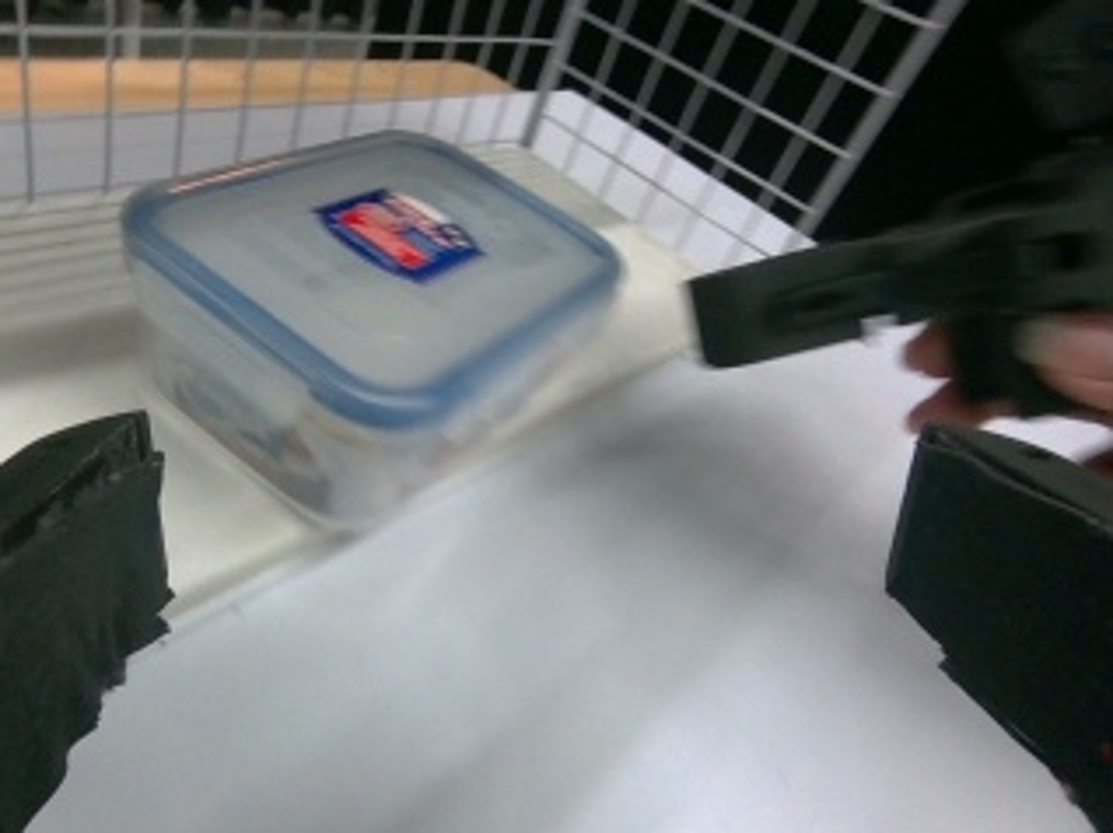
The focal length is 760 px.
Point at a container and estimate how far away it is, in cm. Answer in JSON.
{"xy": [369, 316], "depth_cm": 17.2}
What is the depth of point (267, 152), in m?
0.342
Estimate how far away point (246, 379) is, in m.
0.170
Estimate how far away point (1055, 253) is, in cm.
15.9
